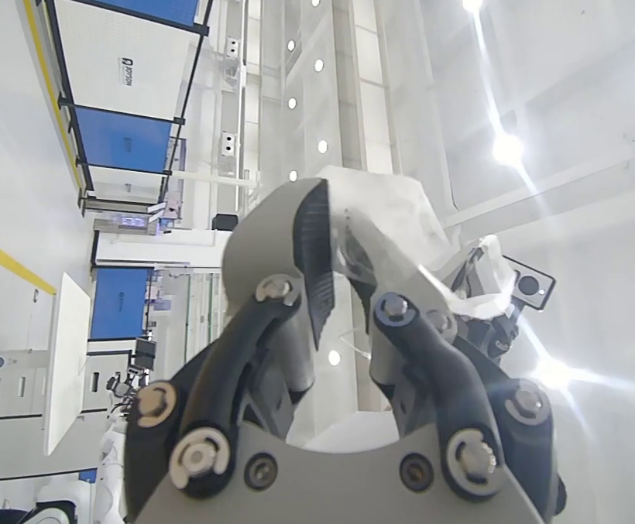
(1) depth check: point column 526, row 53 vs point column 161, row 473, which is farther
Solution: Point column 526, row 53.
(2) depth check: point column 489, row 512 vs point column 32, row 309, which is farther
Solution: Point column 32, row 309.
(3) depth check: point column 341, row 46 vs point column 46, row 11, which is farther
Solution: Point column 341, row 46.
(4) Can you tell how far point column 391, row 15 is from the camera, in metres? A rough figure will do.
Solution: Around 6.1 meters.
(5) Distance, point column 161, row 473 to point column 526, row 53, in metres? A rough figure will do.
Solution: Around 6.0 meters.
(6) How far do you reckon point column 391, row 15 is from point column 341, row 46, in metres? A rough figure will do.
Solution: Around 1.1 meters.
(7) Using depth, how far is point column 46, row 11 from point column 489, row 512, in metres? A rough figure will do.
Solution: Around 3.5 meters.
